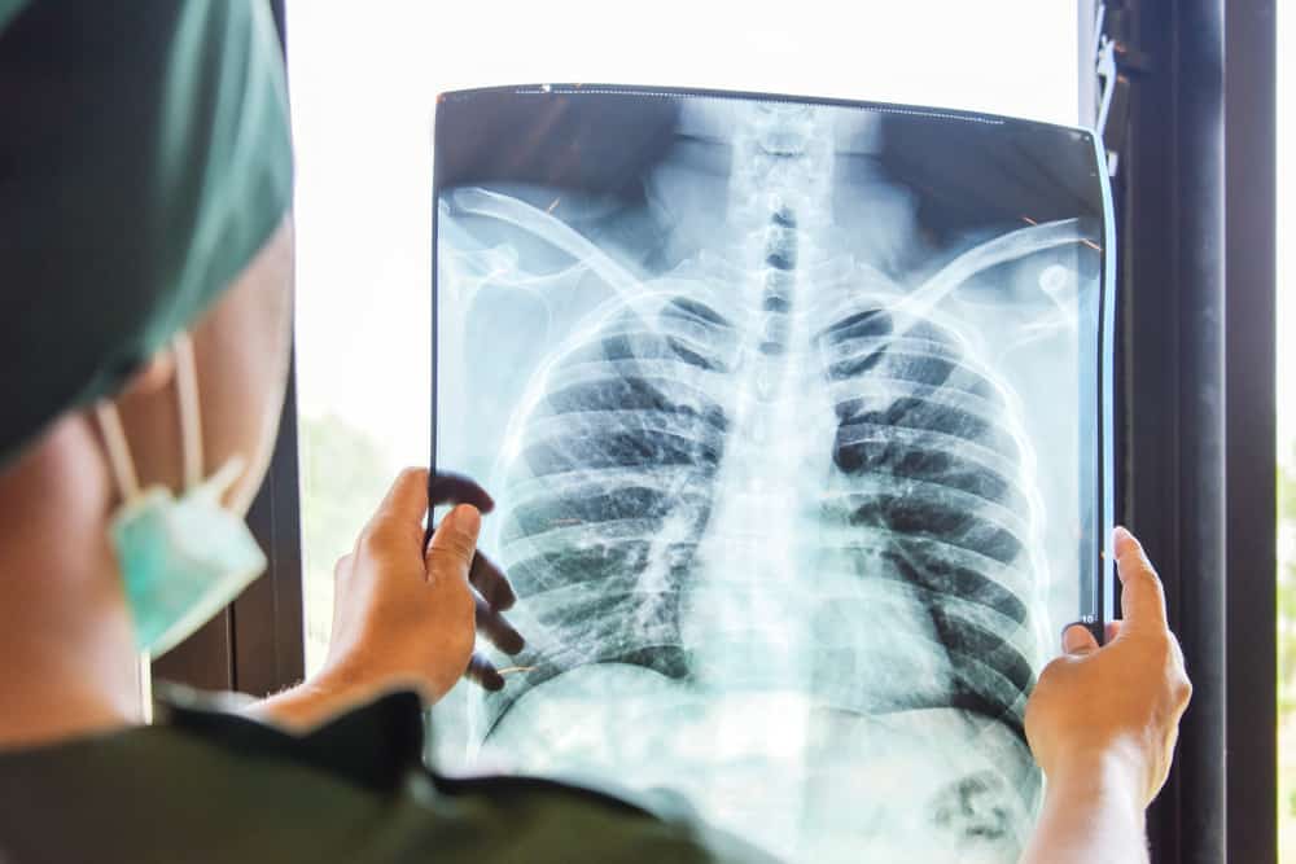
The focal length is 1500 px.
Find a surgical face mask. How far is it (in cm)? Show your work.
Pixel: (176, 531)
Edge pixels: (176, 340), (184, 637)
Size in pixels = √((184 - 176)² + (637 - 340)²) = 297 px
Real size ≈ 12.5 cm
Distance from the camera = focal length × real size / size in pixels = 1500 × 12.5 / 297 = 63.1 cm
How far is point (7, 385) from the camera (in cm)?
55.5
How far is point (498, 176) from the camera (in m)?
0.919
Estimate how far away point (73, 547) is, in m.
0.594
